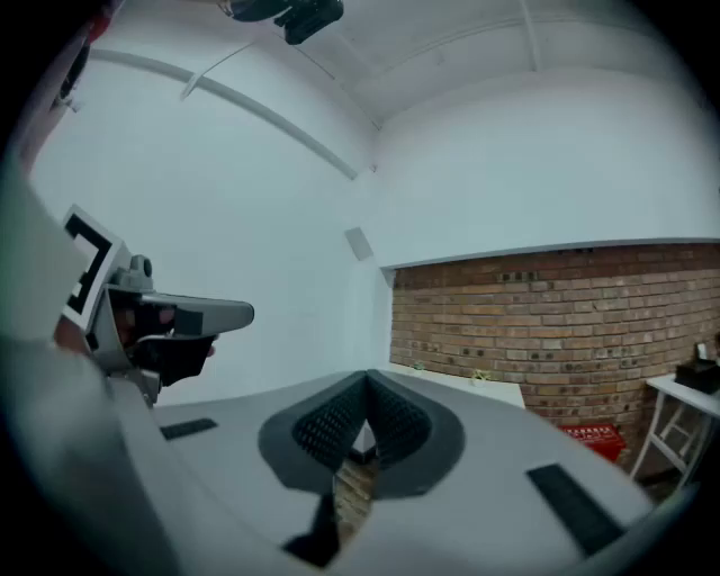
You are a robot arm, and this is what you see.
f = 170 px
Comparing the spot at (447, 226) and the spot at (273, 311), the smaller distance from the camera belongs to the spot at (273, 311).
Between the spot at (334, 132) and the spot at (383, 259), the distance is 41.7 in.
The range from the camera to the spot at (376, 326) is 41.9 in.
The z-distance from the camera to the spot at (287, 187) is 32.6 in.
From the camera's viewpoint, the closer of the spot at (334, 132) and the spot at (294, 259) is the spot at (294, 259).
